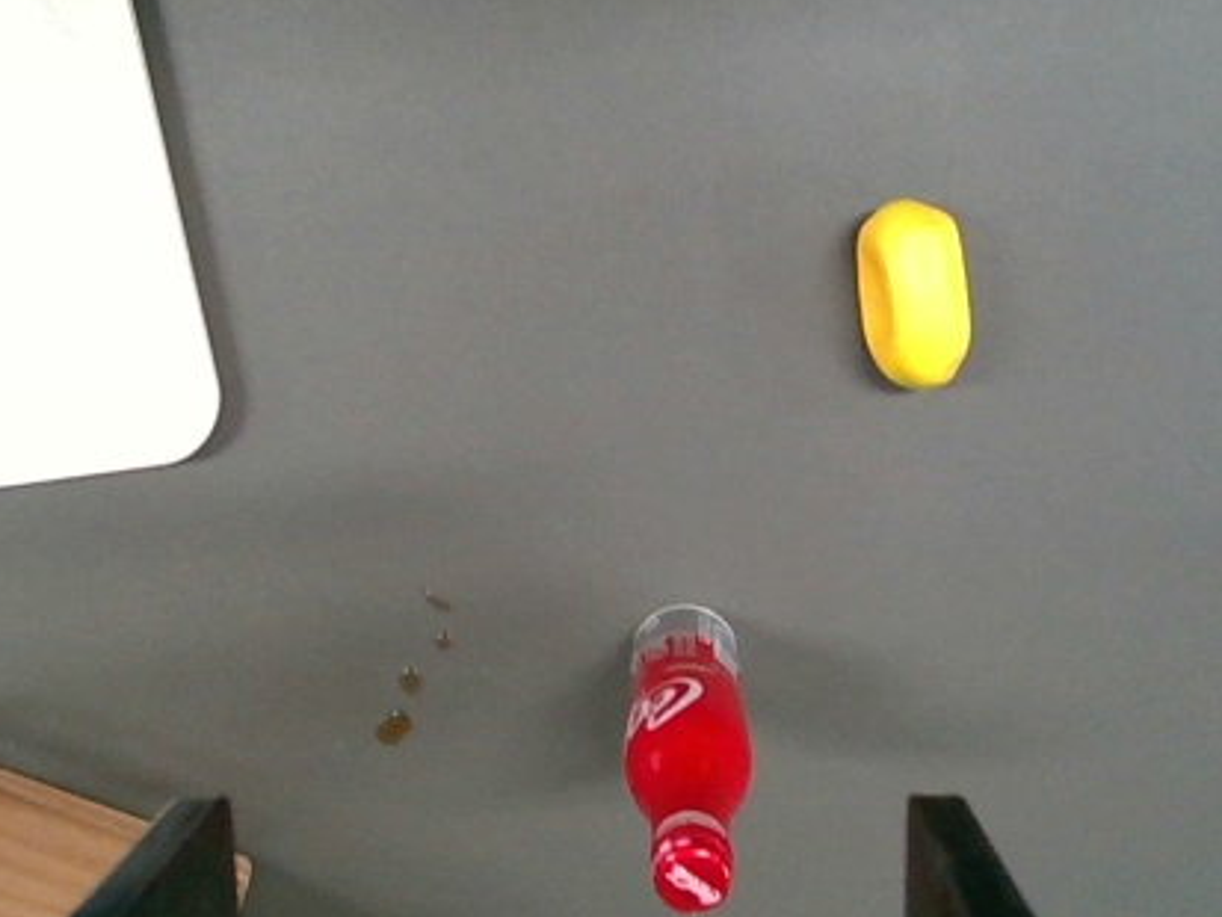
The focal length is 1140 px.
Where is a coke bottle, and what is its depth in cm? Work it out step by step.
Pixel: (684, 755)
Edge pixels: (622, 760), (753, 760)
Span in pixels = 753 - 622 = 131 px
Physical span ≈ 5.1 cm
Depth = focal length · physical span / span in pixels = 1140 · 5.1 / 131 = 44.4 cm
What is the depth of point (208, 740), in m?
0.584
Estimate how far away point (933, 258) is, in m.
0.476
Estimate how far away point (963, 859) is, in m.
0.120
